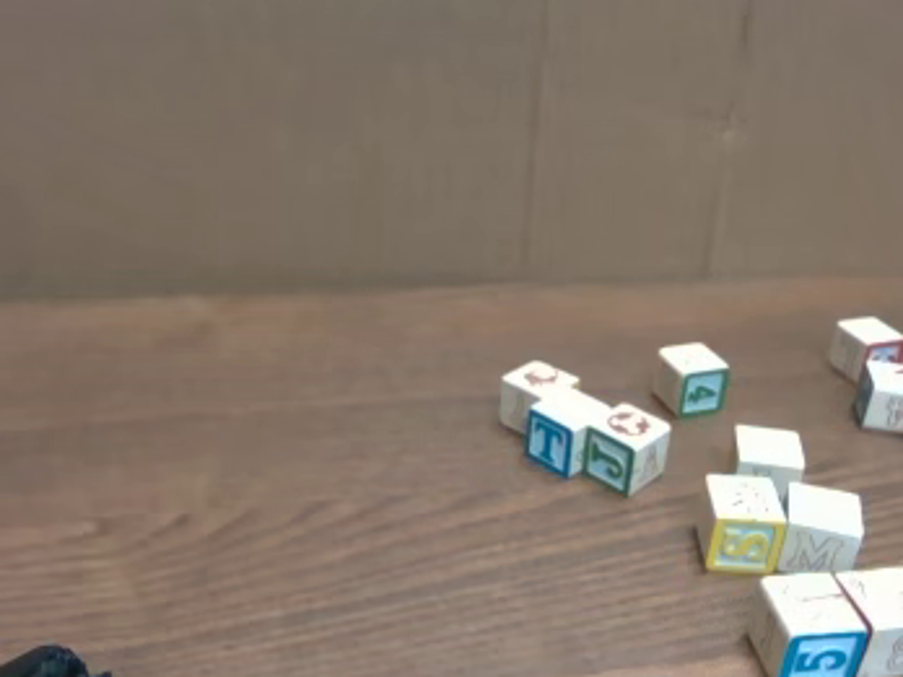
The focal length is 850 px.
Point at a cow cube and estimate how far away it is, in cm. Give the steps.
Position in the image: (805, 631)
Endpoints: (751, 636), (865, 629)
Size in the image = √((865 − 751)² + (636 − 629)²) = 114 px
Actual size ≈ 4.1 cm
Distance = focal length × actual size / size in the image = 850 × 4.1 / 114 = 30.6 cm
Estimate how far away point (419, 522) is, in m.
0.388
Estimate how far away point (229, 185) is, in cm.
57.3
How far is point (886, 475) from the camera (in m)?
0.439
